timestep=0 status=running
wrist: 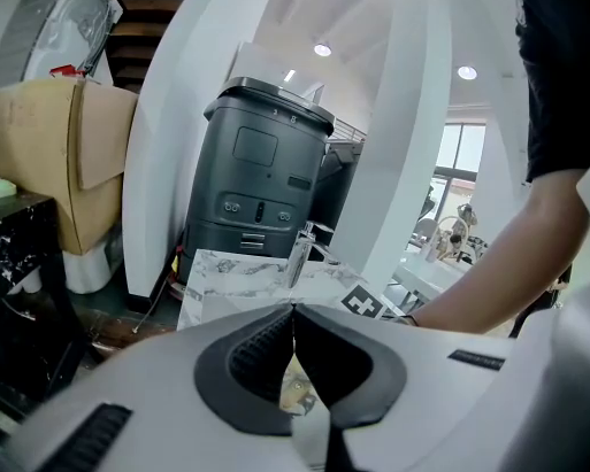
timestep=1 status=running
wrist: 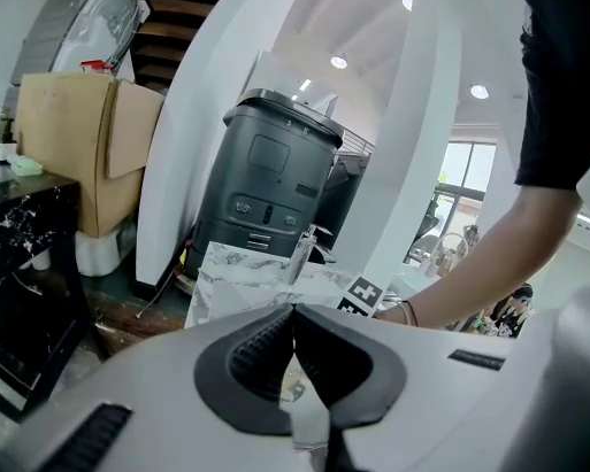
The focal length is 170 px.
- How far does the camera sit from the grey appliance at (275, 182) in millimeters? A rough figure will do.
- 708mm
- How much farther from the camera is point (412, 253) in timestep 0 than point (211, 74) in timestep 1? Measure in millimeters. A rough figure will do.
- 574mm
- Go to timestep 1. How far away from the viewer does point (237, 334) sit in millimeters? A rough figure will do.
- 73mm
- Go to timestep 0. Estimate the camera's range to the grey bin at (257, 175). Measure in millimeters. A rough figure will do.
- 635mm
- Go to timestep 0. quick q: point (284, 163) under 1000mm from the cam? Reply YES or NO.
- YES
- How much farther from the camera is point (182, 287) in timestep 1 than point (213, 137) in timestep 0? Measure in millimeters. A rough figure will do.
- 204mm
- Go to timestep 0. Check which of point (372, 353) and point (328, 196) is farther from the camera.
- point (328, 196)
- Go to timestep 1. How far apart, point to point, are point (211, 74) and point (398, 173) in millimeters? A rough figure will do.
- 816mm
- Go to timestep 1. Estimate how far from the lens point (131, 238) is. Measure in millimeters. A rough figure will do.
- 863mm
